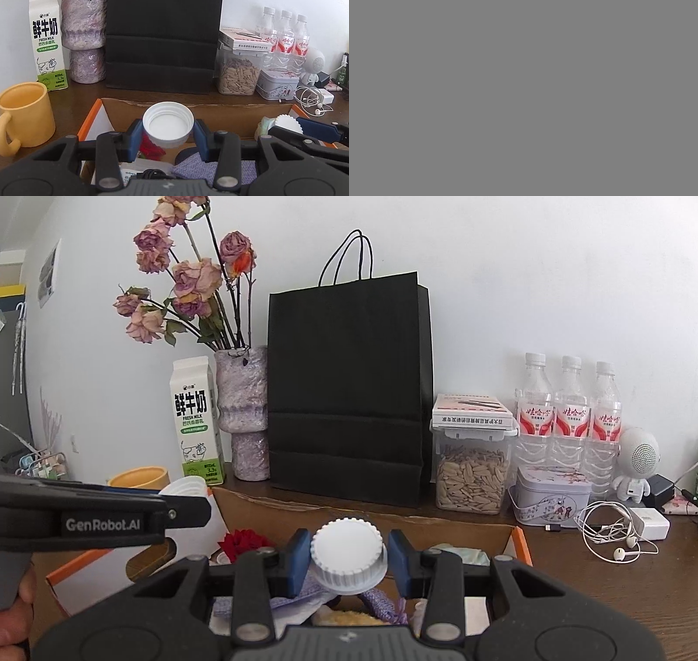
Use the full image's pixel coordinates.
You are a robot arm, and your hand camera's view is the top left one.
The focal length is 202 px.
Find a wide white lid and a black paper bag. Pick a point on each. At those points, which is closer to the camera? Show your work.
Wide white lid: at (168, 126), depth ~ 15.3 cm
Black paper bag: at (166, 21), depth ~ 43.0 cm
Depths: 15.3 < 43.0
Closer: wide white lid
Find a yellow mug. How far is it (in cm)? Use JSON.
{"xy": [25, 114], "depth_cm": 23.6}
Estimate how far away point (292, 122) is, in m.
0.172
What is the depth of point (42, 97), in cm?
26.3
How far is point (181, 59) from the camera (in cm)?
45.8
